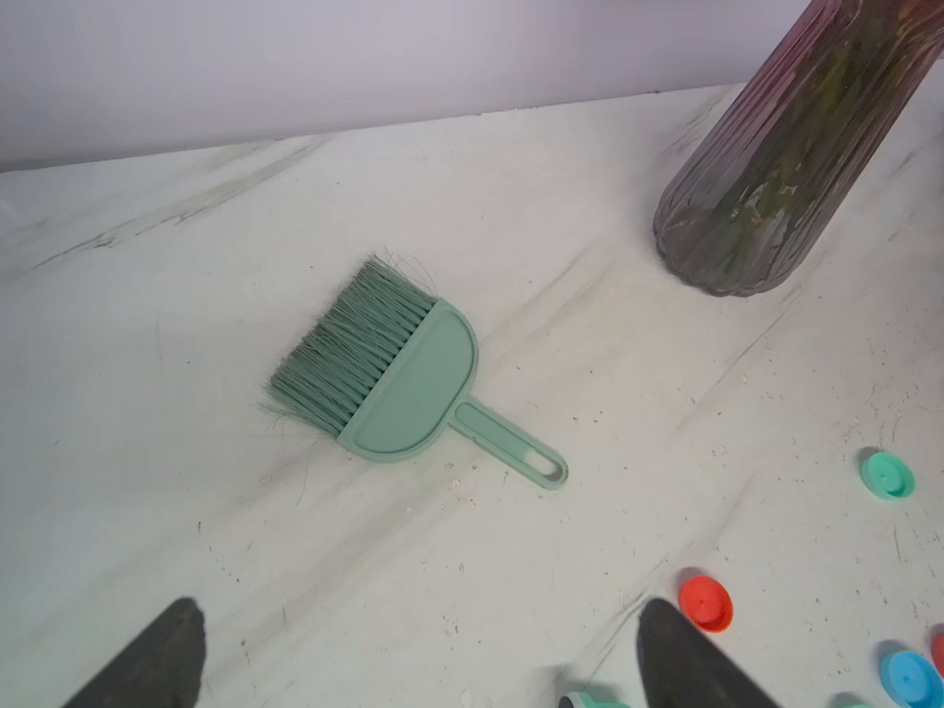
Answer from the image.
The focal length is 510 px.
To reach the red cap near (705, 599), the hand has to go right.
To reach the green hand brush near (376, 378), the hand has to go left.
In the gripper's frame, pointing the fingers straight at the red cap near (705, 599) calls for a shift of 6.2 inches right and 6.5 inches down.
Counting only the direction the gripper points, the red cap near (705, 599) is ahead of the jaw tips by 5.2 inches.
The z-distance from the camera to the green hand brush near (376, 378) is 13.6 inches.
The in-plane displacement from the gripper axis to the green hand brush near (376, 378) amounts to 1.4 inches left and 3.5 inches down.
